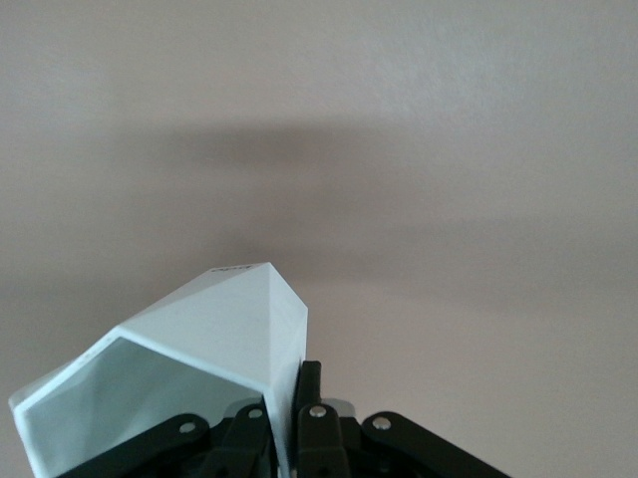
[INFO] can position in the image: Not found.
